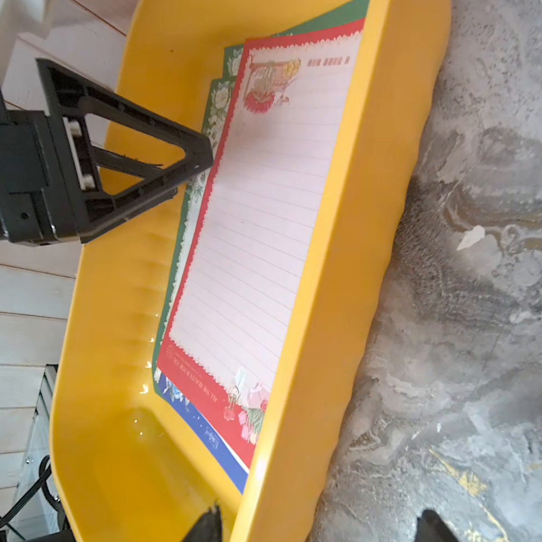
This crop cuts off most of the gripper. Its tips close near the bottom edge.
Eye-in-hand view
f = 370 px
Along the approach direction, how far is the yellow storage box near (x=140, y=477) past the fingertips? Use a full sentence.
The approach-axis offset between the TCP and the yellow storage box near (x=140, y=477) is 14.0 centimetres.
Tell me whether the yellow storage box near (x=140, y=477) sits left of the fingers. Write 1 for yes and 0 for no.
1
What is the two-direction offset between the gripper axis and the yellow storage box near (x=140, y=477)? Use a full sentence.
In the gripper's own frame, pointing the fingers straight at the yellow storage box near (x=140, y=477) calls for a shift of 13.9 centimetres to the left and 13.7 centimetres down.
